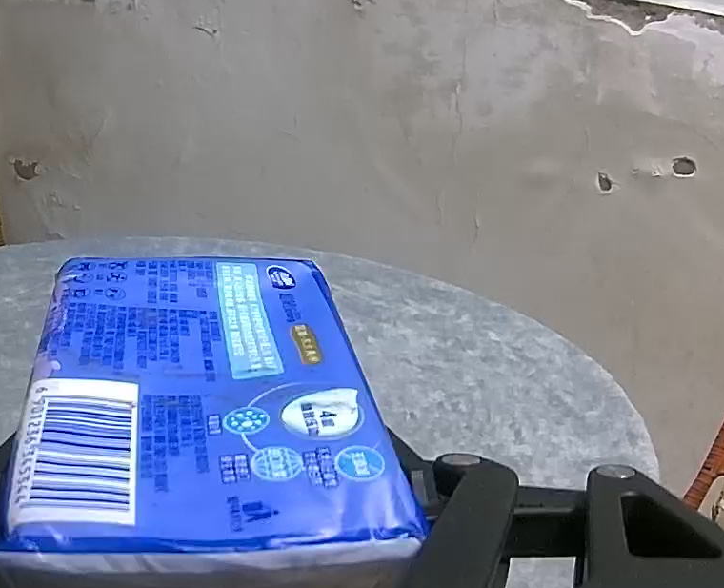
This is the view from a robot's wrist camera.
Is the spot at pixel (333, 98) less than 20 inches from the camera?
no

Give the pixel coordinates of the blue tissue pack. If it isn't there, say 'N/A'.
(201, 409)

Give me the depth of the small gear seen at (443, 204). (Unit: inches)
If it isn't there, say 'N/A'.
N/A

